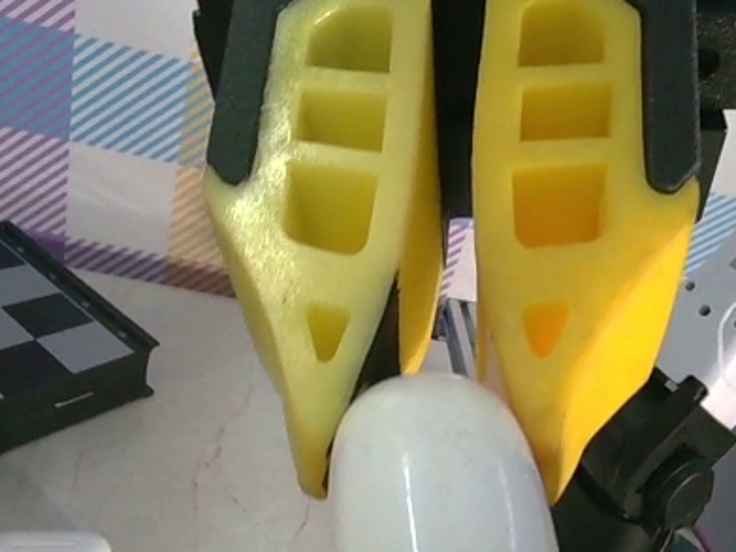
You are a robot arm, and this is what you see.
nearest to cam (the spot at pixel (398,16)|the spot at pixel (614,492))	The spot at pixel (398,16).
the spot at pixel (695,136)-the spot at pixel (452,272) closer to camera	The spot at pixel (695,136).
range to the spot at pixel (490,404)	76 mm.
the spot at pixel (400,426) depth (from camera)	72 mm.
real distance the spot at pixel (400,426) to the spot at pixel (398,16)	53 mm.
the spot at pixel (642,323) depth (from camera)	83 mm.
